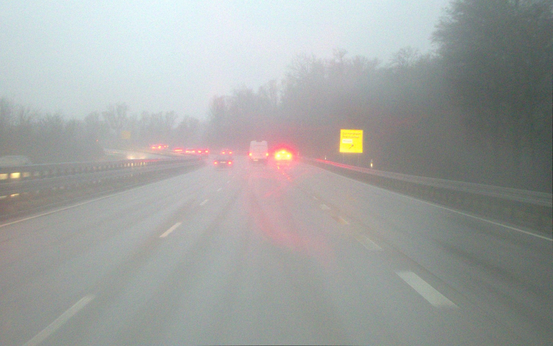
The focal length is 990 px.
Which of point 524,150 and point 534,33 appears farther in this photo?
point 524,150

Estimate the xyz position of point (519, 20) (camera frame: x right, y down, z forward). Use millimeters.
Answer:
(9290, -5607, 37471)

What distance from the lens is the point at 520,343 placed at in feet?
26.8

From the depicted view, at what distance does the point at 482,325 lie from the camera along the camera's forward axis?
9016 mm

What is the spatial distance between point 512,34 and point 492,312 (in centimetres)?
2962

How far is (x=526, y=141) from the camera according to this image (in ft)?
137

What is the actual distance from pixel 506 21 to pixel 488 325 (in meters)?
30.1

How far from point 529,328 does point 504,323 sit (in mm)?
276

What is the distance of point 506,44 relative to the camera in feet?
123

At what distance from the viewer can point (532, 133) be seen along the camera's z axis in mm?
37439

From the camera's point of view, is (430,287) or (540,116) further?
(540,116)

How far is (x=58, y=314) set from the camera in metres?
9.60

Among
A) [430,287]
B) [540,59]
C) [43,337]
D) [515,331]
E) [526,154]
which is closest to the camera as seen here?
[43,337]

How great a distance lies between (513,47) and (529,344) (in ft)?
101

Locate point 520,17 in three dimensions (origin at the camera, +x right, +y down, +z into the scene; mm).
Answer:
(9366, -5746, 37653)

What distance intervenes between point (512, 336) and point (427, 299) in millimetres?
2246

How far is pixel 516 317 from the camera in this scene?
31.6ft

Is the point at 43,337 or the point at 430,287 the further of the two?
the point at 430,287

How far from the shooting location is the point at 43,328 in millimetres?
8731

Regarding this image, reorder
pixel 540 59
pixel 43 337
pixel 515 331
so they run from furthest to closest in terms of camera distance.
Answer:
1. pixel 540 59
2. pixel 515 331
3. pixel 43 337

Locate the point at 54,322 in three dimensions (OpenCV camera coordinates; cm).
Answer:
(-203, 139, 909)

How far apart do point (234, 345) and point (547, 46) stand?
31012 mm

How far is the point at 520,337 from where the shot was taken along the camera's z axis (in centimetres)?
857
